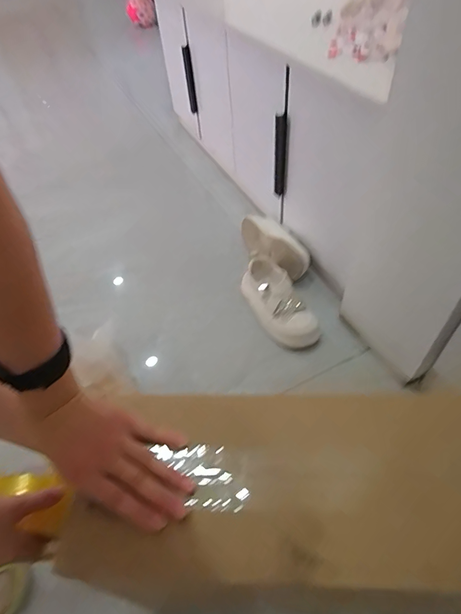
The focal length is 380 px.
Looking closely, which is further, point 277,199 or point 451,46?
point 277,199

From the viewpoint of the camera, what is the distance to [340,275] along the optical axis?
922mm

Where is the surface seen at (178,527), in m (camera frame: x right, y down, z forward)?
(-0.044, 0.185, 0.320)

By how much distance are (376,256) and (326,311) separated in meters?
0.184

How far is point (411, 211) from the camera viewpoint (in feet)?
2.418

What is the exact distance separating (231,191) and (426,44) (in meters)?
0.872

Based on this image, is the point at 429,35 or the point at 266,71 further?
the point at 266,71

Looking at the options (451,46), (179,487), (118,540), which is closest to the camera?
(179,487)

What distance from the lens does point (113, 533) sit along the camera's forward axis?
2.046ft

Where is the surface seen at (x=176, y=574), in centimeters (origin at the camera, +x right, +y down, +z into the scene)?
(-8.6, 42.3, 60.1)

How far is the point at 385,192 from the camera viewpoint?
76.2cm

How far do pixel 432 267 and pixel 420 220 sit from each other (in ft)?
0.316

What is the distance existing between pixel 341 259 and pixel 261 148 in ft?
1.200

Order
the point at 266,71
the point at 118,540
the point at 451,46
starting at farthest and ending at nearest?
the point at 266,71 > the point at 118,540 > the point at 451,46

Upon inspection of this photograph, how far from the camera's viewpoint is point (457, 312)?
0.696 m

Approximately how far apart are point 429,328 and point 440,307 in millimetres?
48

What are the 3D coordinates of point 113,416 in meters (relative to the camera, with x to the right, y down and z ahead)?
(-0.114, 0.108, 0.374)

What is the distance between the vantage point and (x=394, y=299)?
82.9 centimetres

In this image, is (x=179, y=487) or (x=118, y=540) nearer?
(x=179, y=487)

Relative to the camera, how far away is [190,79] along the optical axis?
1.284 meters

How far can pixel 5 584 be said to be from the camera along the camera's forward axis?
0.616 m

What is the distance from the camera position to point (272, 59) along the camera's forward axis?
782mm

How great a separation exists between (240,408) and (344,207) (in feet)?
1.994
